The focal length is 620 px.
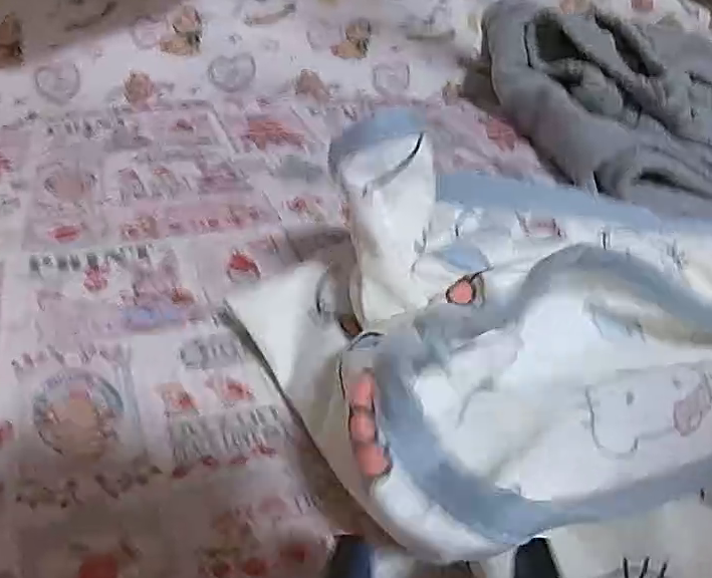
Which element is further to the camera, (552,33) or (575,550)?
(552,33)

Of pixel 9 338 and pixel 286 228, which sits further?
pixel 286 228

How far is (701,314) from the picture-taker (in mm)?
196

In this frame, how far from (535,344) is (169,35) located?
35.4cm

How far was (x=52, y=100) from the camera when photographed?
1.271 ft

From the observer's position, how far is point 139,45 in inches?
15.53

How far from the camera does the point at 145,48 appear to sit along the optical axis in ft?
1.31

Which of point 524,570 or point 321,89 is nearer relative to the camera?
point 524,570

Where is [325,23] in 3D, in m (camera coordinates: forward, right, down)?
(0.442, -0.027, -0.203)

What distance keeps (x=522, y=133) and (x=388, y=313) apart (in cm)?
31.0

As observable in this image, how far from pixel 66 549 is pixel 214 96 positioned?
0.35 m

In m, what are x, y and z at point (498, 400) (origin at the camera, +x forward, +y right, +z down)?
(0.160, 0.038, 0.030)

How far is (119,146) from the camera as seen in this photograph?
0.33m

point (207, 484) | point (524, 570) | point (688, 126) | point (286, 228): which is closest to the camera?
point (524, 570)

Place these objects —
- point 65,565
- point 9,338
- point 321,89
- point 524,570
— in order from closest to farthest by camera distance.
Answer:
point 524,570
point 65,565
point 9,338
point 321,89

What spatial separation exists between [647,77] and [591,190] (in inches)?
3.83

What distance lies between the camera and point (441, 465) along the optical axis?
139mm

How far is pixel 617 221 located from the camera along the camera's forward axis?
0.896ft

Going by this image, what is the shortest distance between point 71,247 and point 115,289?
0.04 metres

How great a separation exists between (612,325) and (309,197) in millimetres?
166

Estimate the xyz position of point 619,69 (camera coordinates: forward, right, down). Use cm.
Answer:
(37.5, 17.1, -15.5)

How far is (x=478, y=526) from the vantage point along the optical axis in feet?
0.44

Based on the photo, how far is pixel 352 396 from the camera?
0.15 m
